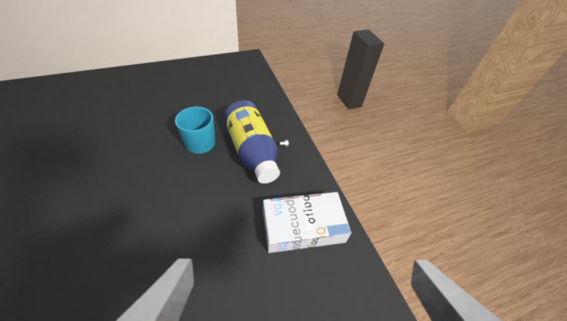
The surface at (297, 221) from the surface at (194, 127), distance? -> 22.1cm.
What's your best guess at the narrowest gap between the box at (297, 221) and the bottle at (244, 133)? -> 3.2cm.
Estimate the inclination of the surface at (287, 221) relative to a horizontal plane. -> 0 degrees.
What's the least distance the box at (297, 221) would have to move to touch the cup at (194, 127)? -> 12.8cm.
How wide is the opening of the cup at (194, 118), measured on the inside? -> 4.7cm.
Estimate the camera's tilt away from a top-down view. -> 40 degrees.
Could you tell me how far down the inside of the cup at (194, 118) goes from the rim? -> 4.4cm.
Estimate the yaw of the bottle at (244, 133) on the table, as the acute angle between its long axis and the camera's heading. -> 27 degrees.
